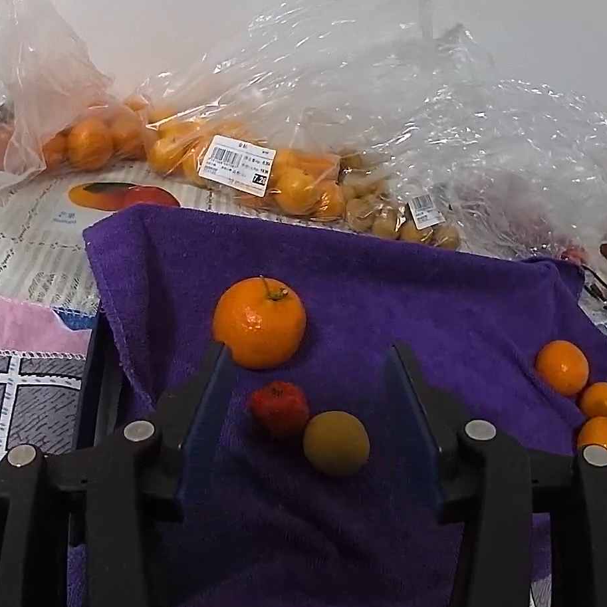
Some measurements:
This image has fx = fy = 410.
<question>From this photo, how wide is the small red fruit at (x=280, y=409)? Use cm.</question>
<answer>2.4 centimeters.</answer>
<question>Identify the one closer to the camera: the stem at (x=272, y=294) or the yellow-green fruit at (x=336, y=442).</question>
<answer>The yellow-green fruit.</answer>
